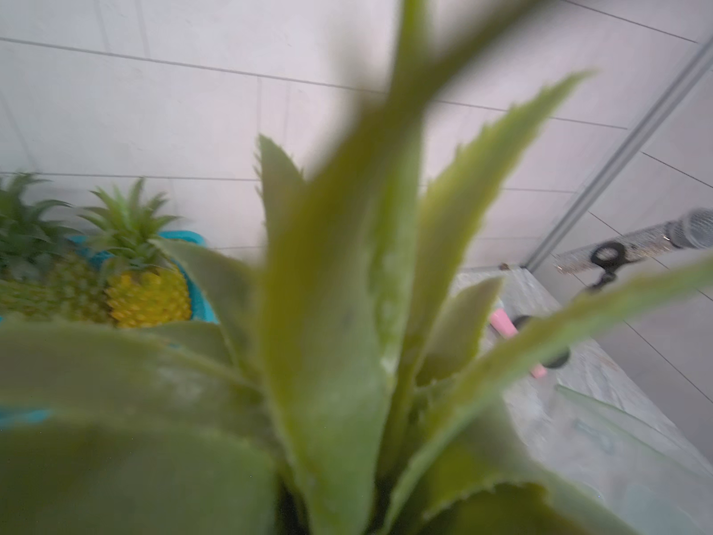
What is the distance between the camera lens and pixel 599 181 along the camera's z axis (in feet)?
2.31

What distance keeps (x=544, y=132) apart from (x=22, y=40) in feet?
2.42

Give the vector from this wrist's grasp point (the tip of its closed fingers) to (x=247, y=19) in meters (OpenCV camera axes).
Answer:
(-0.113, -0.310, 0.237)

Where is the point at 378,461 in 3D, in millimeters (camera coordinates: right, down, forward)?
(4, 39, 63)

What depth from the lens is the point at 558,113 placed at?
55.7 cm

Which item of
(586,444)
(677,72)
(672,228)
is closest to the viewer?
(672,228)

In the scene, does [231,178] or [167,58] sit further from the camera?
[231,178]

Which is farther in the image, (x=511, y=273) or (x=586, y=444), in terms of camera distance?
(x=511, y=273)

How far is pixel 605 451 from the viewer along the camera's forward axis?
0.50 meters

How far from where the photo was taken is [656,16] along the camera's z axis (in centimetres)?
48.5

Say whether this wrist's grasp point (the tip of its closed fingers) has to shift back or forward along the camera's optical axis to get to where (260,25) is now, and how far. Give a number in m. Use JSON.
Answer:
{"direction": "forward", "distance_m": 0.244}

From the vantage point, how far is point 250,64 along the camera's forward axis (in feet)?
1.17

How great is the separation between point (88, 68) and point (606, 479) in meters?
0.84

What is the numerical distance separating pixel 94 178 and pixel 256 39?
0.27m

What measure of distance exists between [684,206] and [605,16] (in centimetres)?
37.0

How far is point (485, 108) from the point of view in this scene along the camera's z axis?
493mm

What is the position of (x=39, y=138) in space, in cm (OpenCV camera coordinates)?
(-37.4, -14.3, 32.4)

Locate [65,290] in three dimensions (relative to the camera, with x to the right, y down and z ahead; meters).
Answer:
(-0.331, 0.024, 0.309)

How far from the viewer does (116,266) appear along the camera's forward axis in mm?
329

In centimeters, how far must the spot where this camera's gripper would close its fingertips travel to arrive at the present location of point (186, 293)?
37.6

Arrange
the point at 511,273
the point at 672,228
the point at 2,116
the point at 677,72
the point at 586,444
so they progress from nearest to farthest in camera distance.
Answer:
the point at 2,116, the point at 672,228, the point at 586,444, the point at 677,72, the point at 511,273

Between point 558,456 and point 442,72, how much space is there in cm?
58.0

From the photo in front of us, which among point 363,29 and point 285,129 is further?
point 285,129

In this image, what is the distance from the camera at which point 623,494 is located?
1.497 ft

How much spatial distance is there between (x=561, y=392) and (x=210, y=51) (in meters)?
0.72

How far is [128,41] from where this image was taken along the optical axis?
0.31 m

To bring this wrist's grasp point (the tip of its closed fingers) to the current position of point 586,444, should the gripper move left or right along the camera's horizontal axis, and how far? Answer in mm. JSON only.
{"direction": "right", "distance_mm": 371}
